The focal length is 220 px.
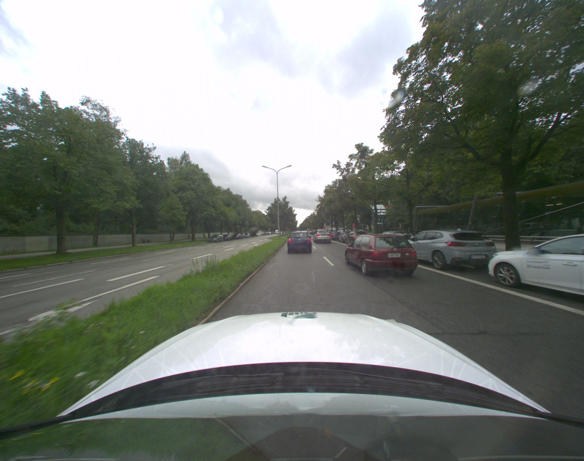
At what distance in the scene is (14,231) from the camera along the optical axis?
23427 mm

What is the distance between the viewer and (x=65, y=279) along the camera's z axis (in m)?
8.17

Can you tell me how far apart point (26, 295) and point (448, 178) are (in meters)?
18.2

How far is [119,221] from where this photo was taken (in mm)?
43243

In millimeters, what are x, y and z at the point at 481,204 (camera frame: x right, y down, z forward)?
(17459, -2283, 20587)

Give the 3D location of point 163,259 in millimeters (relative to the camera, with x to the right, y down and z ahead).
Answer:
(-8487, 1904, 14028)

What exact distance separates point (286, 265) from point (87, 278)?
7.65m

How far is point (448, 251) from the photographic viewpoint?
786 centimetres

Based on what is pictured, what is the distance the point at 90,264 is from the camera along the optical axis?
1289 centimetres

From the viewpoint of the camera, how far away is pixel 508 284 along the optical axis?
18.8 feet

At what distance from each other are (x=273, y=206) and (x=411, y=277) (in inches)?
1880

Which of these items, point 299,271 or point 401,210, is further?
point 401,210

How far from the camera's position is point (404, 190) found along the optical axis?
1549 centimetres

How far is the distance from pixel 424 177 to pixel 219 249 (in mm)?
18047

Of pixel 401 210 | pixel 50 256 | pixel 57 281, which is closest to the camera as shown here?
pixel 57 281

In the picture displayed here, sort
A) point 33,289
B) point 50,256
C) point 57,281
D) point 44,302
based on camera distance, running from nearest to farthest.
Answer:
point 44,302 < point 33,289 < point 57,281 < point 50,256

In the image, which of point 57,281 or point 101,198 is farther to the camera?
point 101,198

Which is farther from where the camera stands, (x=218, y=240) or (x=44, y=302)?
(x=218, y=240)

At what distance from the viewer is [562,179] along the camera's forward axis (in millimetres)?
24621

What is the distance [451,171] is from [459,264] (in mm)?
6935

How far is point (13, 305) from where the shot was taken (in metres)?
5.01

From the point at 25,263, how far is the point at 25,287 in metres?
9.86

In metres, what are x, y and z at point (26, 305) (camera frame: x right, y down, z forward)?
(-6.15, 1.71, 4.98)
